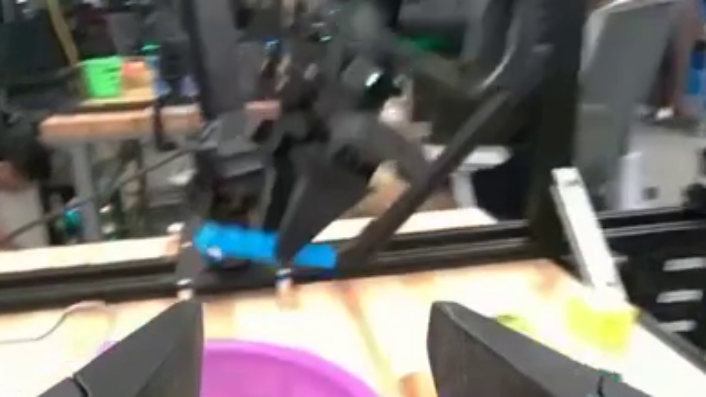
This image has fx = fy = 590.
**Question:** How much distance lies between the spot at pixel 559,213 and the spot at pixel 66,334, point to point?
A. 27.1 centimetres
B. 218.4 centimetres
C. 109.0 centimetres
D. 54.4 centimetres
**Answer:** D.

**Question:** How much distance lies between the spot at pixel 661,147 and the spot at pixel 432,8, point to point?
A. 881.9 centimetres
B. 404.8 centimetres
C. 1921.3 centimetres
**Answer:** B.

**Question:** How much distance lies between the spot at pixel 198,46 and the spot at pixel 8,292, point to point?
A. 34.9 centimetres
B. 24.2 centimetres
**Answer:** A.

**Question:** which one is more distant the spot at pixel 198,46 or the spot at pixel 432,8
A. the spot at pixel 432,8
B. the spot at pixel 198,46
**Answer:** B.

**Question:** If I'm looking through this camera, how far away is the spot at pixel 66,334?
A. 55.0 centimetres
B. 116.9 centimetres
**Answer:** A.

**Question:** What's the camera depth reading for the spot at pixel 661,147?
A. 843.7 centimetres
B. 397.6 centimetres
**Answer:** B.

